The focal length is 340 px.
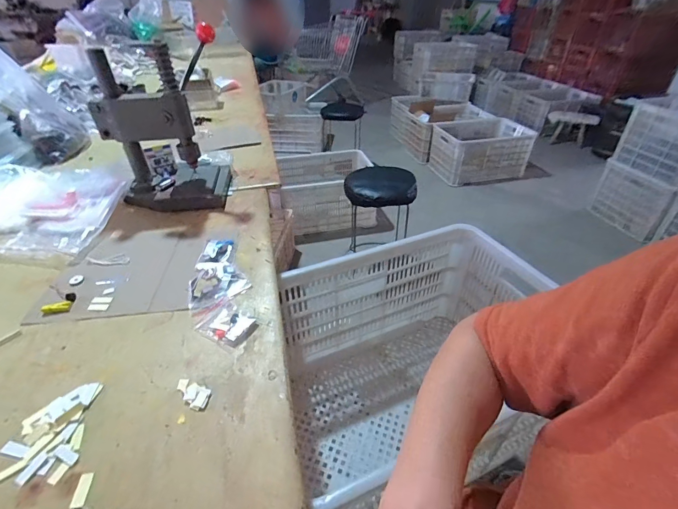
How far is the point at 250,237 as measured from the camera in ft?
2.161

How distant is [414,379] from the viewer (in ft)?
2.851

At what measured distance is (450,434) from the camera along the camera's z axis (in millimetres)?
272

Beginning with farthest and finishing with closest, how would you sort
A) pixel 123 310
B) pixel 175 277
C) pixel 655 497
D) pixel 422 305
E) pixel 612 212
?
pixel 612 212 > pixel 422 305 > pixel 175 277 > pixel 123 310 > pixel 655 497

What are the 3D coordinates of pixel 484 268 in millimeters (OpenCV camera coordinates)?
(361, 36, 850)

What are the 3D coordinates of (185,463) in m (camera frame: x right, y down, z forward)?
(-0.151, 0.206, 0.340)

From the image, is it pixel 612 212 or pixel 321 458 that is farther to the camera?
pixel 612 212

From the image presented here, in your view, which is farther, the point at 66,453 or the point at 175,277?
the point at 175,277

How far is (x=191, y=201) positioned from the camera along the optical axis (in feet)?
2.401

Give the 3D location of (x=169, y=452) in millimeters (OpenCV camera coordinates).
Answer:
(-171, 201, 348)

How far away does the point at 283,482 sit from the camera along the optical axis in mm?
326

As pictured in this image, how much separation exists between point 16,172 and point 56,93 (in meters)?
0.786

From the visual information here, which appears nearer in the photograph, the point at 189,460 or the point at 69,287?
the point at 189,460

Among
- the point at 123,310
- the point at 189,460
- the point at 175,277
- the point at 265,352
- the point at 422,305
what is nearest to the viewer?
the point at 189,460

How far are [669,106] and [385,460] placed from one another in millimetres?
2338

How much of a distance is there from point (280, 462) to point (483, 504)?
0.799 ft

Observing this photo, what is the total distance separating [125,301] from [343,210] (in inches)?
60.82

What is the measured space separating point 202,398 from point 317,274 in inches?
15.34

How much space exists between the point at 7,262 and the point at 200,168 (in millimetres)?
412

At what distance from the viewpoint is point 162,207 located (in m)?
0.736

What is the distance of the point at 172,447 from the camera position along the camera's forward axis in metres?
0.353

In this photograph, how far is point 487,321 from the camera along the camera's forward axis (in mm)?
362

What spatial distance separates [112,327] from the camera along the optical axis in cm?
48.3
